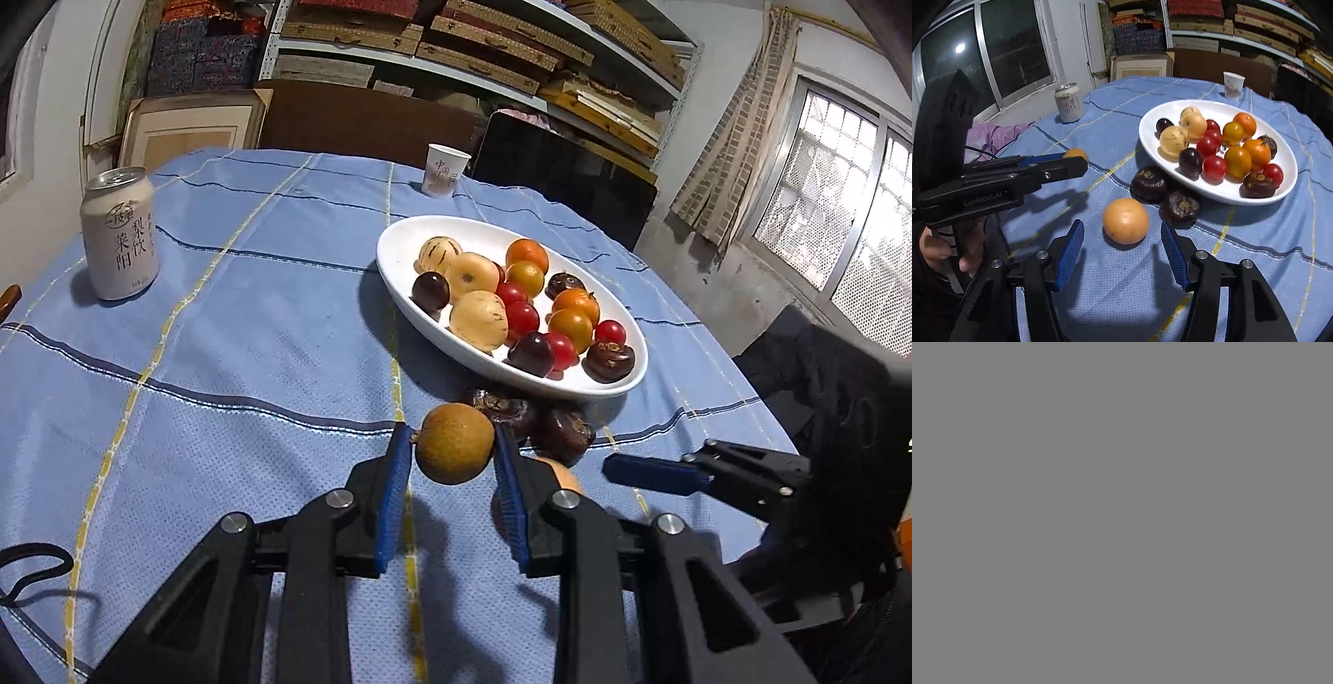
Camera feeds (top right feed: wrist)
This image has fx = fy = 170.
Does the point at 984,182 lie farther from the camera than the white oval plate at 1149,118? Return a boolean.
False
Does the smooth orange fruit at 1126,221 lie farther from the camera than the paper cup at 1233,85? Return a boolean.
False
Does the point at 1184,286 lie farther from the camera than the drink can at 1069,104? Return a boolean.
False
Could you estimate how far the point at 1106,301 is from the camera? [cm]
10.6cm
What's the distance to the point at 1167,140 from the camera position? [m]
0.197m
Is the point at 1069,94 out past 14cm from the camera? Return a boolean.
True
